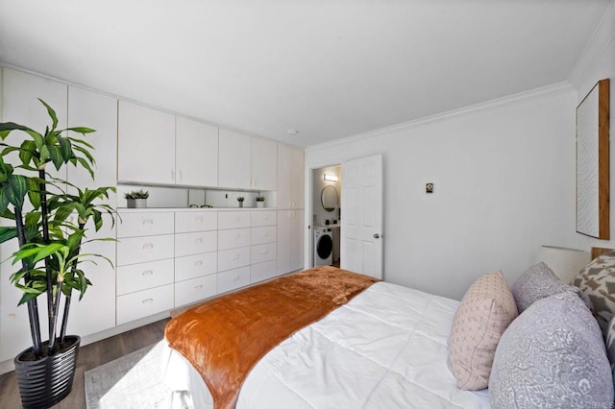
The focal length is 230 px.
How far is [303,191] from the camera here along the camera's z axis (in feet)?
14.1

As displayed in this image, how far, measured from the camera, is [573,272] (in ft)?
5.37

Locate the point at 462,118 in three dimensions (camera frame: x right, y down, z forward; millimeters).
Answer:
(1778, -985, 2615)

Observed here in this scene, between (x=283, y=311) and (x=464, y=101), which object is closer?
(x=283, y=311)

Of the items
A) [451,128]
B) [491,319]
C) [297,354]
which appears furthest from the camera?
[451,128]

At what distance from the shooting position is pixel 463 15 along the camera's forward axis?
1335mm

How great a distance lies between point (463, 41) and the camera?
1542 mm

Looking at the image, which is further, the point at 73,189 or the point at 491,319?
the point at 73,189

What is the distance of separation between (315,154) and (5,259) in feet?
12.2

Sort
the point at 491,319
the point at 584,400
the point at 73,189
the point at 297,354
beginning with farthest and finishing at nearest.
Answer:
the point at 73,189 > the point at 297,354 > the point at 491,319 > the point at 584,400

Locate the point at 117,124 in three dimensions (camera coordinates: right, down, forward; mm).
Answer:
(-1949, -824, 2344)

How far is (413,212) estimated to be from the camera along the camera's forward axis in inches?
117

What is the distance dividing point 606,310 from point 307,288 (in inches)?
60.1

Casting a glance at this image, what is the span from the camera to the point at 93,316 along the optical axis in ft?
7.13

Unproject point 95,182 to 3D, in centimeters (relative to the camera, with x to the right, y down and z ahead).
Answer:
(-205, -21, 221)

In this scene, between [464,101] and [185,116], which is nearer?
[464,101]

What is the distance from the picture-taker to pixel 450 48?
161 centimetres

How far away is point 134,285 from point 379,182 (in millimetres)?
3129

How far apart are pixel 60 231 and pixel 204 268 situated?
155cm

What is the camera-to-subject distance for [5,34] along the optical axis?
58.9 inches

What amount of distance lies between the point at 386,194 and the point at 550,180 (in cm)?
159

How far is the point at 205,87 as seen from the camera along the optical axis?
2172 mm

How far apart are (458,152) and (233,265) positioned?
10.6 feet
